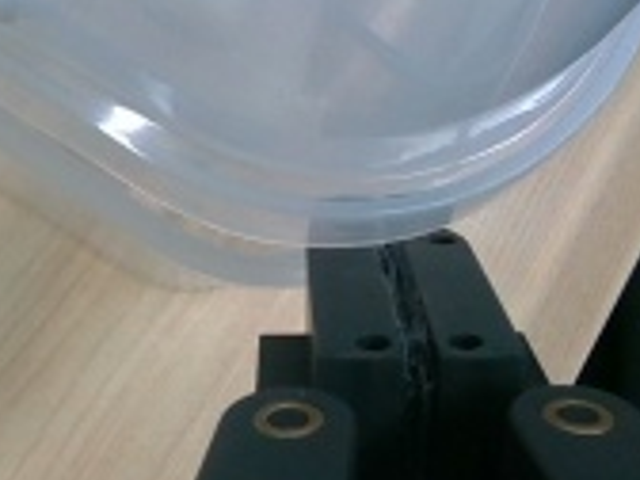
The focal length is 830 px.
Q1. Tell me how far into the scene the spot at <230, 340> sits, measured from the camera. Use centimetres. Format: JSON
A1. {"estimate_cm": 22.1}

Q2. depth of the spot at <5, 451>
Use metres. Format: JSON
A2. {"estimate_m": 0.202}

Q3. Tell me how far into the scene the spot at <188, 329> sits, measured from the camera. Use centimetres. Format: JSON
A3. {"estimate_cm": 21.8}

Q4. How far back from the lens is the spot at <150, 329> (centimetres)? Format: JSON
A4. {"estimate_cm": 21.6}

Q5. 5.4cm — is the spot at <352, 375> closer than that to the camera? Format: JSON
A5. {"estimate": false}

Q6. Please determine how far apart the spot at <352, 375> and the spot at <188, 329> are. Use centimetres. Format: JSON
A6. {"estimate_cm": 13.8}

